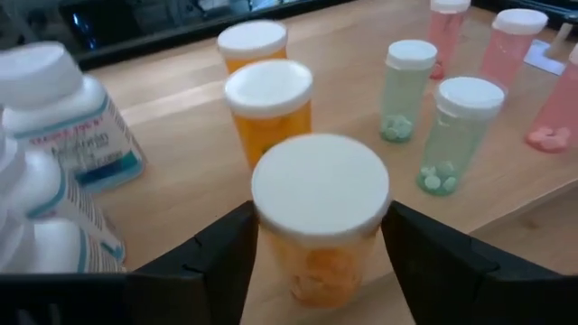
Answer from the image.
> Imagine someone sliding the small teal bottle at (412, 53) over to the white cap at (320, 181). Right or left, in the image?
[A] right
[B] left
[B] left
> Is the white cap at (320, 181) wider than 0.71 in in width?
[A] No
[B] Yes
[B] Yes
> Compared to the orange bottle at (251, 41), is the small teal bottle at (412, 53) more to the left or to the right in this photo?
[A] right
[B] left
[A] right
> In this wrist-camera image, is the small teal bottle at (412, 53) closer to the camera than the white cap at (320, 181) or farther from it?
[A] farther
[B] closer
[A] farther
> What depth direction, closer to the camera or farther from it, takes the orange bottle at (251, 41) to the white cap at (320, 181)?
[A] closer
[B] farther
[A] closer
